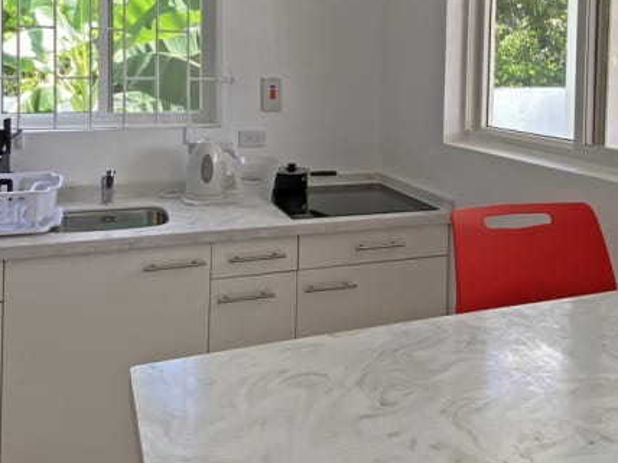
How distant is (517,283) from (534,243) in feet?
0.35

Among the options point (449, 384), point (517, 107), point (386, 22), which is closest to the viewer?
point (449, 384)

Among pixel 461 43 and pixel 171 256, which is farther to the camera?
pixel 461 43

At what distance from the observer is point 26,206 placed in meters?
1.91

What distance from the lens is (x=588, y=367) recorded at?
1.04 metres

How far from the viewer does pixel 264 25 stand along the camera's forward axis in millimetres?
2588

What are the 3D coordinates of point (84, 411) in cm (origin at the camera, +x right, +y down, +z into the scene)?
(-65, 51, 198)

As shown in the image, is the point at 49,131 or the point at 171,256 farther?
the point at 49,131

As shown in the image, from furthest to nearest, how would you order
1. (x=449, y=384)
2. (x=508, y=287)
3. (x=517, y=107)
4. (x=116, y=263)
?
(x=517, y=107) > (x=116, y=263) > (x=508, y=287) > (x=449, y=384)

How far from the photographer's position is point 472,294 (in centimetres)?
143

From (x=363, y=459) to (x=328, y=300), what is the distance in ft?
4.62

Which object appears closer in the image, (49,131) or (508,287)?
(508,287)

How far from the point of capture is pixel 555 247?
1536mm

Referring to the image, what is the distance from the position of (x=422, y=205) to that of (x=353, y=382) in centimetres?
157

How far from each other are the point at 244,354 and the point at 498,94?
1.70 m

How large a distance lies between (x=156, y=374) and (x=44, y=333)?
1.06 metres

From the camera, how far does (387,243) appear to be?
224 centimetres

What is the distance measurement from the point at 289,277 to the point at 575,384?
1.24m

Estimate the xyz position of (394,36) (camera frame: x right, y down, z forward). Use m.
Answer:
(0.38, -0.86, 2.72)

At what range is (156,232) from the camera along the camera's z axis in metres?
1.94

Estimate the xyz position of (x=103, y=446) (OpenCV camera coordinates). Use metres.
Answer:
(-0.61, 0.61, 2.03)

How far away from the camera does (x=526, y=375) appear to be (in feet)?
3.29

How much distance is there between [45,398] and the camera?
194 centimetres
